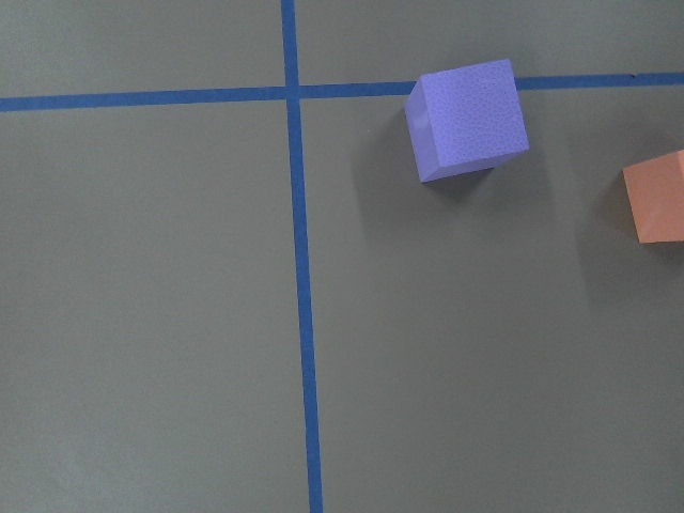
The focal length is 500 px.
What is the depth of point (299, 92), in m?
0.374
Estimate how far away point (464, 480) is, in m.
0.376
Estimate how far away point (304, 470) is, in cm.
37.0
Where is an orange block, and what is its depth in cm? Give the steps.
Pixel: (654, 198)
Endpoints: (653, 158), (653, 243)
Span in pixels = 243 − 158 = 85 px
Real span ≈ 6.3 cm
Depth = focal length × real span / span in pixels = 500 × 6.3 / 85 = 37.1 cm
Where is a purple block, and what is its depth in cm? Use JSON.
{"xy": [468, 120], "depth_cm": 32.1}
